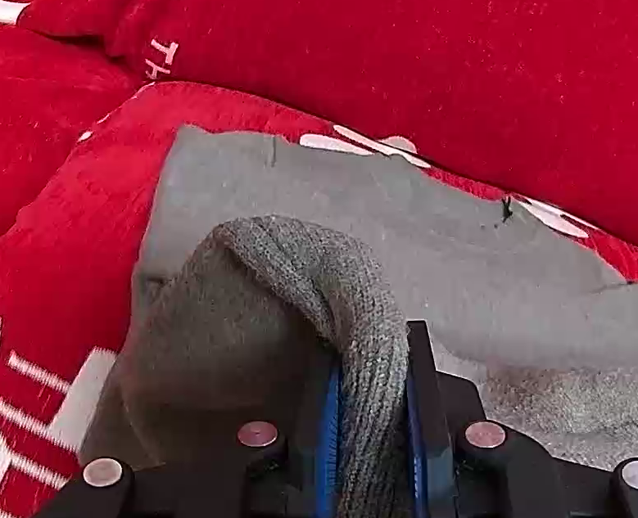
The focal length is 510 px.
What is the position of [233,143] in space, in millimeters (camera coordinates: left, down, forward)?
(67, -88, 380)

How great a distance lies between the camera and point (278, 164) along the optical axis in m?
0.380

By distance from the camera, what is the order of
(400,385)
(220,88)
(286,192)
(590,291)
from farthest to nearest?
(220,88) > (590,291) > (286,192) > (400,385)

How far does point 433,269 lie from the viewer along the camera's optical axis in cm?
35.6

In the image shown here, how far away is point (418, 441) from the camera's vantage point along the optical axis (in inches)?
3.28

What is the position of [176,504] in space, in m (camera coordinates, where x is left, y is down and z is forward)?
(0.022, 0.037, 0.068)

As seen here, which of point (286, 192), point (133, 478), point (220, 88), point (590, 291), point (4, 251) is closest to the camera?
point (133, 478)

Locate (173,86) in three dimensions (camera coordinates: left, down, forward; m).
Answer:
(0.146, -0.165, 0.461)

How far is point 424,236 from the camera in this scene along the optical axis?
384mm

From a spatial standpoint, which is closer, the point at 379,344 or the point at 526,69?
the point at 379,344

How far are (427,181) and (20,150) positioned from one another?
0.344 m

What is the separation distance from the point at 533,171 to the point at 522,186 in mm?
23

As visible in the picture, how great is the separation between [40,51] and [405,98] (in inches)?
13.77

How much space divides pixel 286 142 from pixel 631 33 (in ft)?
1.099

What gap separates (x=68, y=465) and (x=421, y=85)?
0.388m

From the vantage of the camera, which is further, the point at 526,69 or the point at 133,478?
the point at 526,69

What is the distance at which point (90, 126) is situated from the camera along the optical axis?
0.401 m

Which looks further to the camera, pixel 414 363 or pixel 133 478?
pixel 414 363

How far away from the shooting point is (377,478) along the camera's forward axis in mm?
95

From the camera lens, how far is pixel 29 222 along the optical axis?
29.9 centimetres

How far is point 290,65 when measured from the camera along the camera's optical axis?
42.6cm

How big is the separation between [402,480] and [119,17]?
1.525ft

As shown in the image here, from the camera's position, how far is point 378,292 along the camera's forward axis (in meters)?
0.108
